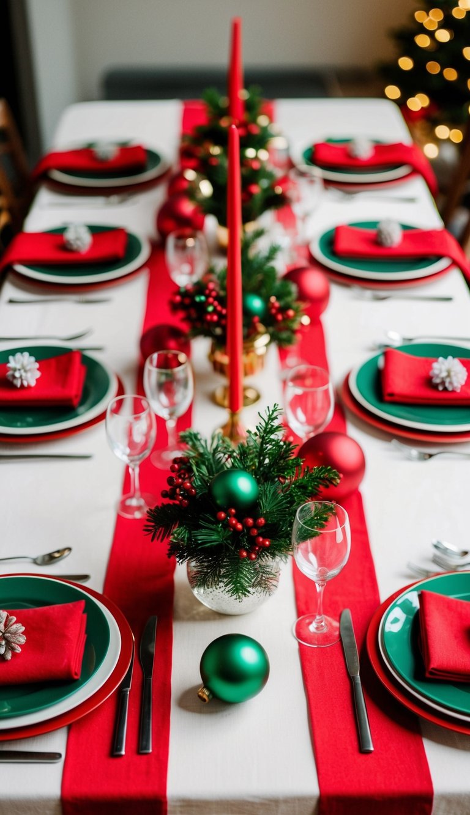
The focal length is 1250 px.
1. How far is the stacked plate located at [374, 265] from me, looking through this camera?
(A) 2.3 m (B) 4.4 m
(A)
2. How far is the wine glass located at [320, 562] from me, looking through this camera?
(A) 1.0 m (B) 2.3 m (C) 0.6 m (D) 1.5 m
(D)
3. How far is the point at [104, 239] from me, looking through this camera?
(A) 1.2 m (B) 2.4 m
(B)
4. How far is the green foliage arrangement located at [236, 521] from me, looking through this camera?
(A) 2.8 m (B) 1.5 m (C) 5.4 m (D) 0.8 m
(B)
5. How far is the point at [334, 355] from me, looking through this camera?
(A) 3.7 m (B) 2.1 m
(B)
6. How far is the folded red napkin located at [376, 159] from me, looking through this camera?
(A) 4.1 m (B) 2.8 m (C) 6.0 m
(B)
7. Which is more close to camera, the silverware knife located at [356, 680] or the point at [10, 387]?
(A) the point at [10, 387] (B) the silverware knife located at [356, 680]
(B)
